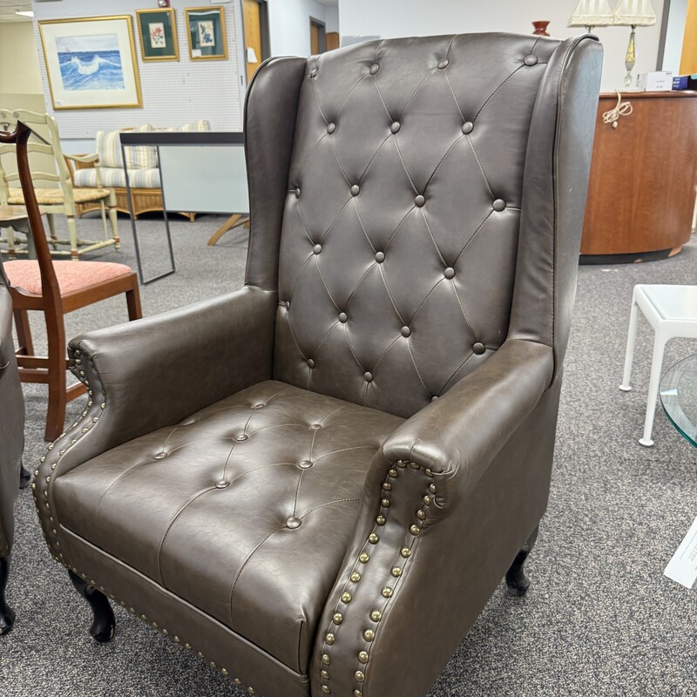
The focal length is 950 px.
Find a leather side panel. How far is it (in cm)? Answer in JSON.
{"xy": [269, 159], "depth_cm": 175.0}
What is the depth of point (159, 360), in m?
1.57
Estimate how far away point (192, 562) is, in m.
1.30
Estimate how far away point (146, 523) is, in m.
1.36
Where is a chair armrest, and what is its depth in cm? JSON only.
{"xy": [167, 368], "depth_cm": 158.8}
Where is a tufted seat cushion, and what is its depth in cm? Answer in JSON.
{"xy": [237, 509], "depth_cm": 135.1}
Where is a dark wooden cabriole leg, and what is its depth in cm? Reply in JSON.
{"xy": [98, 609], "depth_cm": 156.7}
